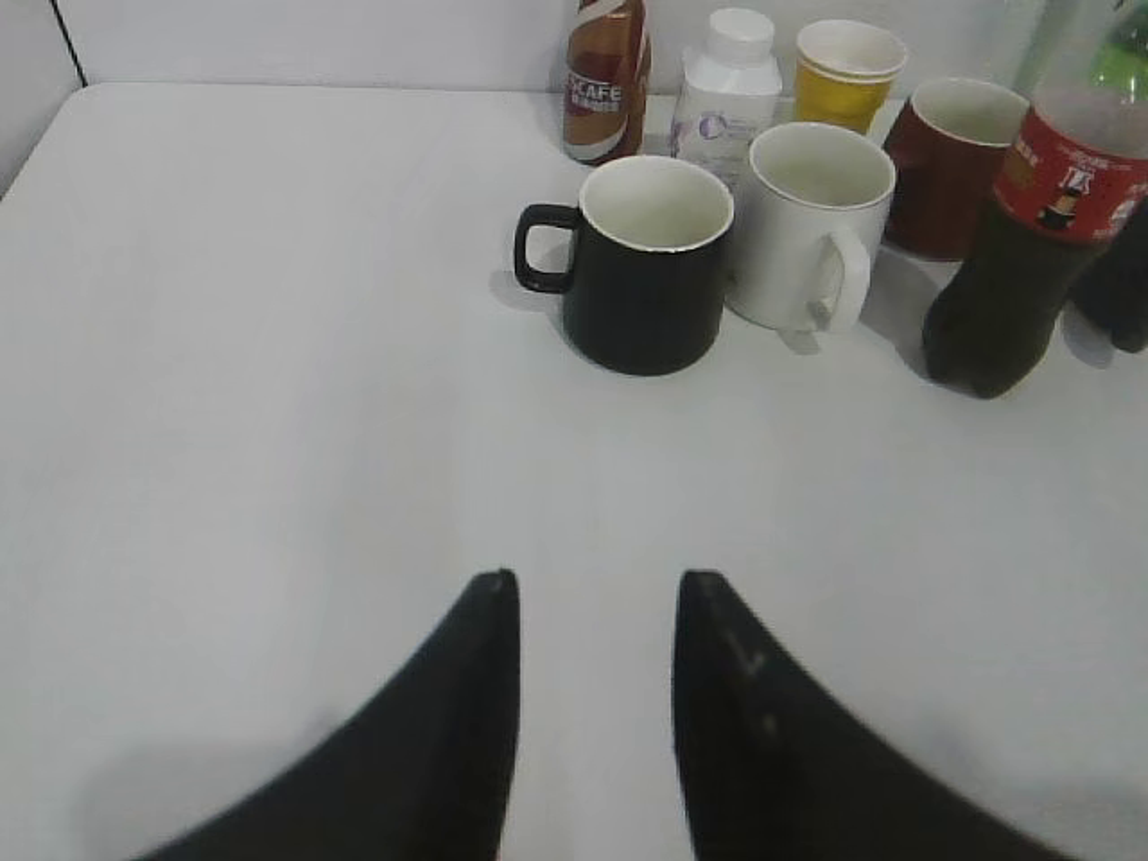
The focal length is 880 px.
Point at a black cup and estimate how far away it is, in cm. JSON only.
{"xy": [641, 260], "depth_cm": 41.9}
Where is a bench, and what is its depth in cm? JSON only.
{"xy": [269, 359], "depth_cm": 47.4}
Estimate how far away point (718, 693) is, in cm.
9.0
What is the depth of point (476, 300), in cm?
51.5
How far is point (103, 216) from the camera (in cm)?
54.6
